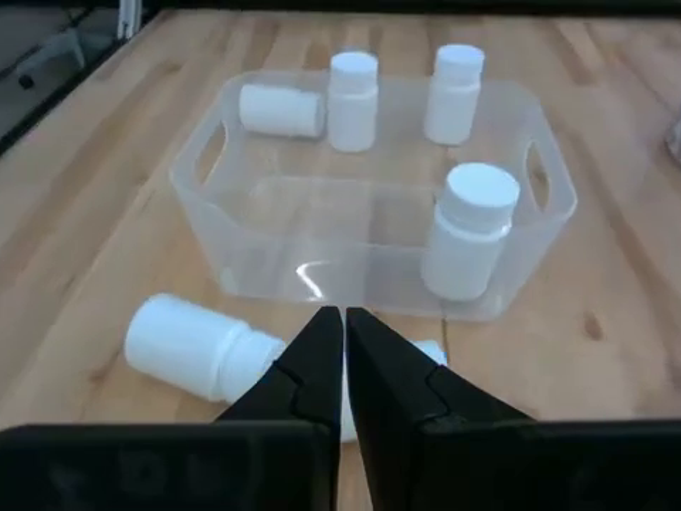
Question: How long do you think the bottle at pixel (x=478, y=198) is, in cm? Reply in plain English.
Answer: around 7.5 centimeters

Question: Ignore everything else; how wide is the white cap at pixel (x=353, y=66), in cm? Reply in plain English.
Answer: Close to 3.4 centimeters.

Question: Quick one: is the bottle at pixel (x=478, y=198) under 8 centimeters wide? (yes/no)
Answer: Yes.

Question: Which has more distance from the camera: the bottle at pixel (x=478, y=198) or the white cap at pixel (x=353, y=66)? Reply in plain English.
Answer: The white cap.

